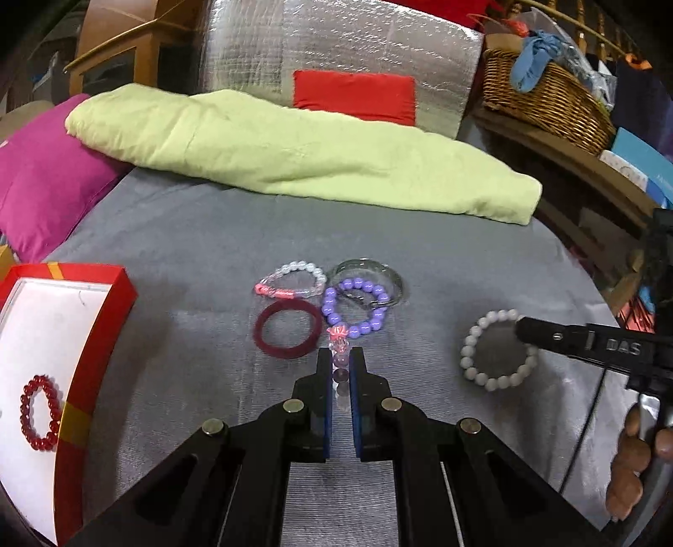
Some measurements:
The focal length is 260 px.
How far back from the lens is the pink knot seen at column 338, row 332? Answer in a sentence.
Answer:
It's about 13.7 centimeters away.
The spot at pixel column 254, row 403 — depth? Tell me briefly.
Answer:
13.8 centimeters.
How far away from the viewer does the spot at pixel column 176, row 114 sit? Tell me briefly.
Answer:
Roughly 24.5 centimeters.
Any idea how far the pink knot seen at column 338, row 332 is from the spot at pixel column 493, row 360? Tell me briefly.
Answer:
Roughly 14.0 centimeters in a straight line.
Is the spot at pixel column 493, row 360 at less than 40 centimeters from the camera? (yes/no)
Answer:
Yes.
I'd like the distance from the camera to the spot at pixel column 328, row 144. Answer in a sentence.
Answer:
Its depth is about 31.5 centimeters.
